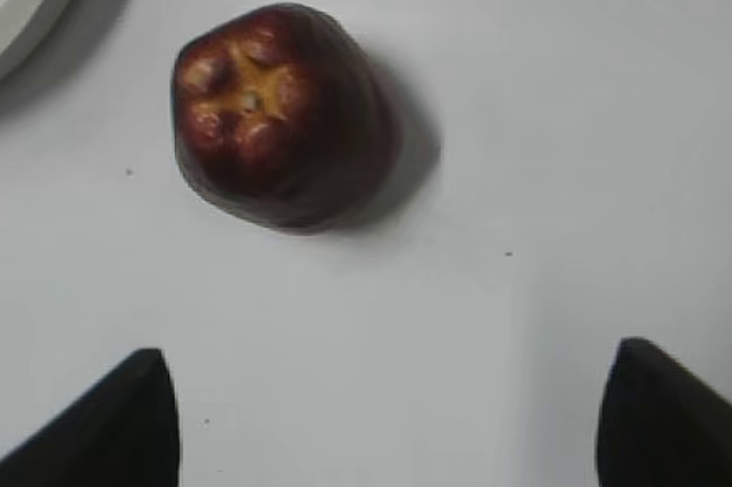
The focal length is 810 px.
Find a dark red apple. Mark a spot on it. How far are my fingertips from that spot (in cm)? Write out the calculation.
Where the fingertips would meet: pixel (391, 411), depth: about 12.1 cm
Dark red apple: pixel (283, 117), depth: about 23.2 cm
Ahead = object depth - fingertip depth = 23.2 - 12.1 = 11.1 cm
Right of the fingertips: about -3.2 cm
Down from the fingertips: about -6.1 cm
Straight-line distance = sqrt(ahead^2 + right^2 + down^2) = sqrt(11.1^2 + (-3.2)^2 + (-6.1)^2) = 13.1 cm
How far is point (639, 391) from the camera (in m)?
0.10
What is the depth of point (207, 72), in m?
0.23
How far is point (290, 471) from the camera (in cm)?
31.7
